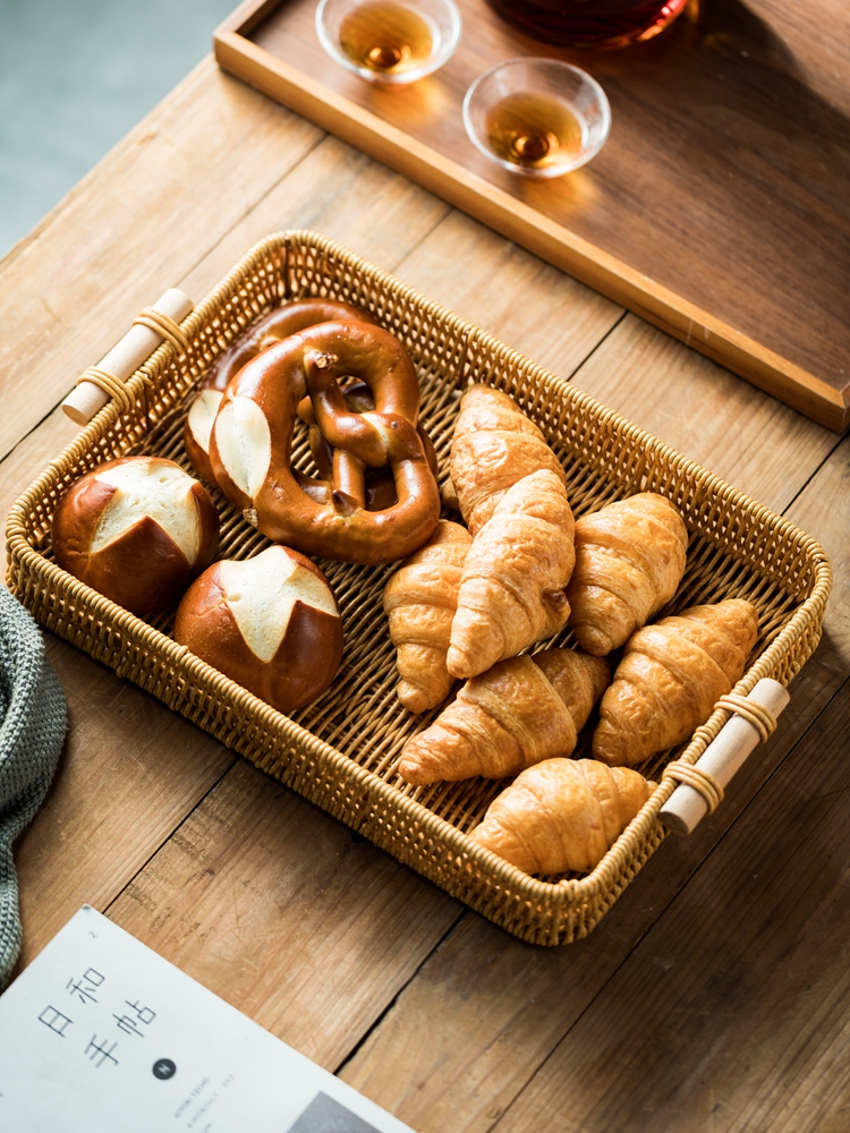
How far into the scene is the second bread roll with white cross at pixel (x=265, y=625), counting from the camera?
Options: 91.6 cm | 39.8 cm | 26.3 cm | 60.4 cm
91.6 cm

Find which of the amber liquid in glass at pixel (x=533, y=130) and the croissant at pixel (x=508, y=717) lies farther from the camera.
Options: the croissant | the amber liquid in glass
the amber liquid in glass

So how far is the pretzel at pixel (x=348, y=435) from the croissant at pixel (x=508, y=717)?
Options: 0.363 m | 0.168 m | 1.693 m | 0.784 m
0.168 m

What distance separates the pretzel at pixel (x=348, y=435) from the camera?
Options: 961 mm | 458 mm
961 mm

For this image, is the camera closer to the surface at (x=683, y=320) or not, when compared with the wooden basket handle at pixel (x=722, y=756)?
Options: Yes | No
No

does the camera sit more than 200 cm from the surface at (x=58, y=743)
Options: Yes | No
No

